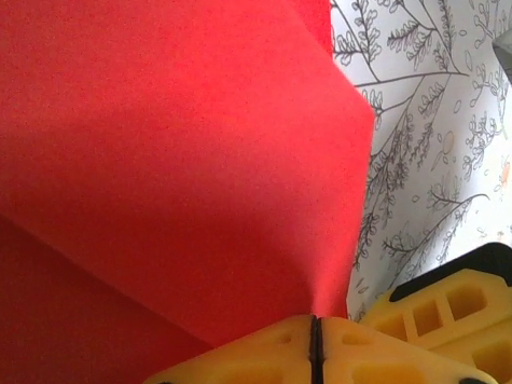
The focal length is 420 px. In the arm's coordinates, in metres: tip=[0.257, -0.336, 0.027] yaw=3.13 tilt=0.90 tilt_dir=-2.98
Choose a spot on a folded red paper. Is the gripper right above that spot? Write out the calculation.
Folded red paper: pixel (144, 138)
Spot straight below the gripper: (293, 323)
Error right in the image ≈ -0.029 m
Error up in the image ≈ 0.050 m
Image right, in the arm's axes = (cos(yaw), sin(yaw)) = (cos(3.13), sin(3.13)) = (-1.000, 0.012)
Image up, in the arm's axes = (-sin(yaw), cos(yaw)) = (-0.012, -1.000)
Move = error right × image right + error up × image up = -0.029 × (-1.000, 0.012) + 0.050 × (-0.012, -1.000) = (0.028, -0.050) m
Target = tip + move = (0.257, -0.336) + (0.028, -0.050) = (0.285, -0.386) m
Length of the move = √(0.028² + (-0.050)²) = 0.057 m
Lined up (within 0.02 m)? 0.057 ≥ 0.02, so no
